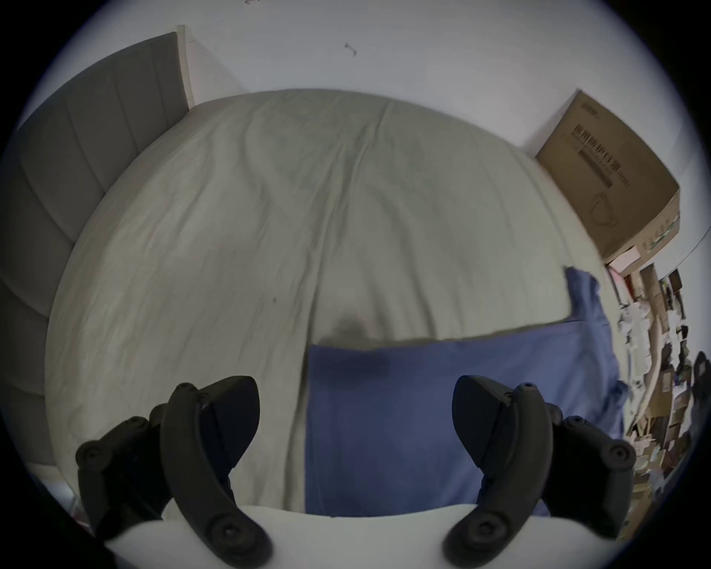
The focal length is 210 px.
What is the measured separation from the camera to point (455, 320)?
18.5 cm

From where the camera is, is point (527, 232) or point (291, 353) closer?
point (291, 353)

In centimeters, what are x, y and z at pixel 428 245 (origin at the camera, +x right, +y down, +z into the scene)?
(8.1, -4.4, 22.1)

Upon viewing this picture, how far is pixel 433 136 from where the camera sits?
0.389m

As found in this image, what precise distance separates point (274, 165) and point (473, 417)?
335mm

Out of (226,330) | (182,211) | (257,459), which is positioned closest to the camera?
(257,459)

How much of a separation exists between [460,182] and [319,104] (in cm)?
41.1

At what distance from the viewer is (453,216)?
0.833ft

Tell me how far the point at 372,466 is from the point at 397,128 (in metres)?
0.550

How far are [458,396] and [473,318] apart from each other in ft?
0.418

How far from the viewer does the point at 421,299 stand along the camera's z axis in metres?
0.190

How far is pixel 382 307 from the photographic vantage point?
180mm

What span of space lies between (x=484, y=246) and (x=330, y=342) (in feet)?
0.738

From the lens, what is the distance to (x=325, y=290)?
0.181 metres

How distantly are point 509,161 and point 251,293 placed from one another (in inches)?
28.87

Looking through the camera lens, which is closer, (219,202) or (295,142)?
(219,202)

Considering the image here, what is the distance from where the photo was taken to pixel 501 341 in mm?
180

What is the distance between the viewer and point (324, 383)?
14.6 cm

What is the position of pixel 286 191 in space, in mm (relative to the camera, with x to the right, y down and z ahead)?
(-84, -113, 230)

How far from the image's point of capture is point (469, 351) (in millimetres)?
171

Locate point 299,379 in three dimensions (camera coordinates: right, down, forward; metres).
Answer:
(-0.042, 0.071, 0.145)

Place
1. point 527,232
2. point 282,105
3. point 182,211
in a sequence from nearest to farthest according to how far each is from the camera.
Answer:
point 182,211 → point 527,232 → point 282,105

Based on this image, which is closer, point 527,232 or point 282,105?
point 527,232
